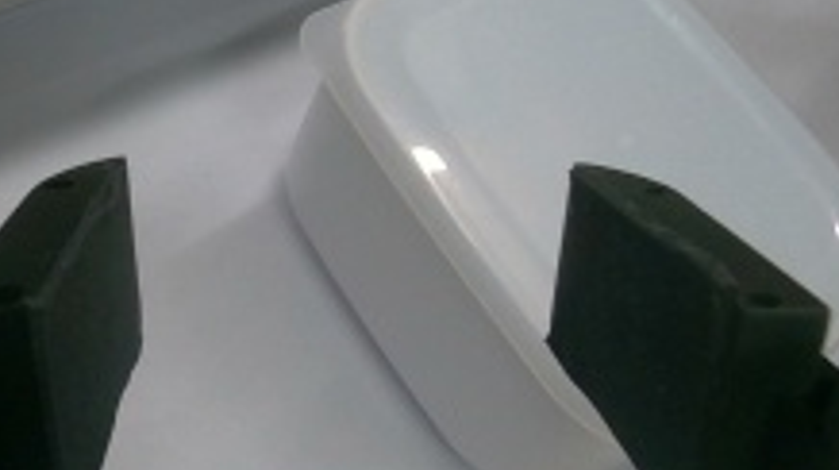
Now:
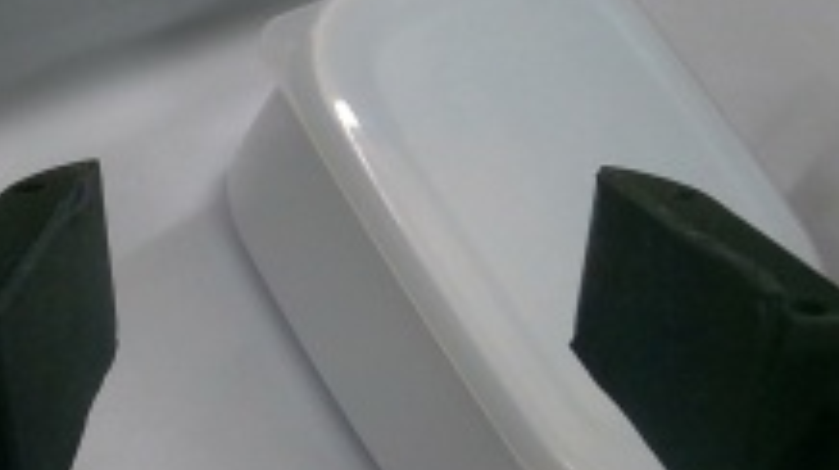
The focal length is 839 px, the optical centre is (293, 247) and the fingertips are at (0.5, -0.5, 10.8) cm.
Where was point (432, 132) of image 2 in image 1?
[467, 113]
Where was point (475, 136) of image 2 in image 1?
[510, 116]
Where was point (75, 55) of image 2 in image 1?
[145, 70]
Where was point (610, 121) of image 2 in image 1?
[646, 96]
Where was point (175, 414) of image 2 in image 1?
[246, 394]
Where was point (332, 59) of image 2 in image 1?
[367, 51]
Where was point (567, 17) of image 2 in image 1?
[600, 0]
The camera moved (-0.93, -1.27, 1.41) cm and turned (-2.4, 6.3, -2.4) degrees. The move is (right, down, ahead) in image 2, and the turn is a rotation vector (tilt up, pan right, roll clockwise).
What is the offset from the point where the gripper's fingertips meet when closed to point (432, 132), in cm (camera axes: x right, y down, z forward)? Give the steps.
Same point in image 1: (467, 113)
Lens distortion: small
Corrected for the turn = (467, 113) rotated by (2.4, -6.3, 2.4) degrees = (380, 85)
Parallax in x = 380 - 432 = -52 px
Pixels from centre = 380 - 293 = 87 px
Depth = (focal length × move right - pixels from centre × move ahead) / parallax = (839 × (-0.93) - 87 × 1.41) / (-52) = (-780.27 - 122.67) / (-52) = -902.94 / (-52) = 17.4 cm
Right of the camera = (x - centre x) × depth / focal length = (432 - 293) × 17.4 / 839 = 2.9 cm
Down from the camera = (y - centre y) × depth / focal length = (132 - 247) × 17.4 / 839 = -2.4 cm
From the fingertips = (right, down, depth) - fingertips = (2.9, -2.4, 17.4) - (0.5, -0.5, 10.8) = (2.4, -1.9, 6.6) cm
Between the fingers? no
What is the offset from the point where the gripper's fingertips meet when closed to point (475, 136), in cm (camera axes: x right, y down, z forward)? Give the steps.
Same point in image 1: (510, 116)
Lens distortion: small
Corrected for the turn = (510, 116) rotated by (2.4, -6.3, 2.4) degrees = (421, 90)
Parallax in x = 421 - 475 = -54 px
Pixels from centre = 421 - 293 = 128 px
Depth = (focal length × move right - pixels from centre × move ahead) / parallax = (839 × (-0.93) - 128 × 1.41) / (-54) = (-780.27 - 180.48) / (-54) = -960.75 / (-54) = 17.8 cm
Right of the camera = (x - centre x) × depth / focal length = (475 - 293) × 17.8 / 839 = 3.9 cm
Down from the camera = (y - centre y) × depth / focal length = (136 - 247) × 17.8 / 839 = -2.4 cm
From the fingertips = (right, down, depth) - fingertips = (3.9, -2.4, 17.8) - (0.5, -0.5, 10.8) = (3.4, -1.9, 7.0) cm
Between the fingers? no
